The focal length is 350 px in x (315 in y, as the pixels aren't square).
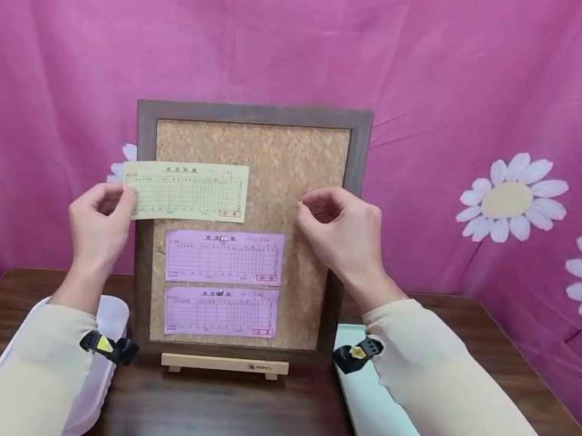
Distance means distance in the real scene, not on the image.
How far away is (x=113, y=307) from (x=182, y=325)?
0.498 feet

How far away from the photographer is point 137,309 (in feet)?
1.571

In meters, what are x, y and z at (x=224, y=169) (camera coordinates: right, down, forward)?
(-0.088, -0.072, 0.471)

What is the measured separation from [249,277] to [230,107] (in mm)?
256

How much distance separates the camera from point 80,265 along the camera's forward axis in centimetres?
34.5

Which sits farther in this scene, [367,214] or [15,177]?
[15,177]

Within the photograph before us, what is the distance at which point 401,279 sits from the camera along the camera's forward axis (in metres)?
0.810

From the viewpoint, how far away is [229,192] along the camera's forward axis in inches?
18.84

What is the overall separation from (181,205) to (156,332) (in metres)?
0.216

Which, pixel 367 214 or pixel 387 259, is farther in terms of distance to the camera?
pixel 387 259

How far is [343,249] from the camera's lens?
1.319 ft

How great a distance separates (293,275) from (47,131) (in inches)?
18.08

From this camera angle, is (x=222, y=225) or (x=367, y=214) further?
(x=222, y=225)

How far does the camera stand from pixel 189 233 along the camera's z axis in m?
0.478

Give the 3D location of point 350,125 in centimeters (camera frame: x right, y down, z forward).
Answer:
(7.2, -13.0, 49.4)

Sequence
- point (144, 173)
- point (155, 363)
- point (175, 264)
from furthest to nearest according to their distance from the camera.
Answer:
point (155, 363)
point (175, 264)
point (144, 173)

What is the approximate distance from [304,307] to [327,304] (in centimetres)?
3.4

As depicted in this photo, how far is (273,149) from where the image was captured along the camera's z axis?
19.01 inches

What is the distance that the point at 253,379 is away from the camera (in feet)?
1.801

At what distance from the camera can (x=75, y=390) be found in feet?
0.971

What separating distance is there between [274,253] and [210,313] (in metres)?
0.137

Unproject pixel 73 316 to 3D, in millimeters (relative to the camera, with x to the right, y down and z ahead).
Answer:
(-217, 110, 315)

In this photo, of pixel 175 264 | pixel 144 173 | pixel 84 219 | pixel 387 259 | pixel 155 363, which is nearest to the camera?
pixel 84 219
